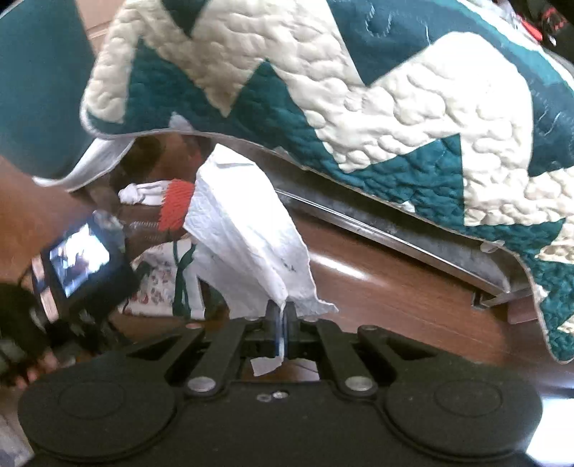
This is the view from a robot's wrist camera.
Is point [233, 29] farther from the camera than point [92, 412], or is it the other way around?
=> Point [233, 29].
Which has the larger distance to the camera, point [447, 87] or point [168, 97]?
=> Point [168, 97].
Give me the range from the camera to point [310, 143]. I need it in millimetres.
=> 227 millimeters.
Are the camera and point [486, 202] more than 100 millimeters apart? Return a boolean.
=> True
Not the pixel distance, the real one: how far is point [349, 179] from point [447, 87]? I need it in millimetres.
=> 138 millimeters.
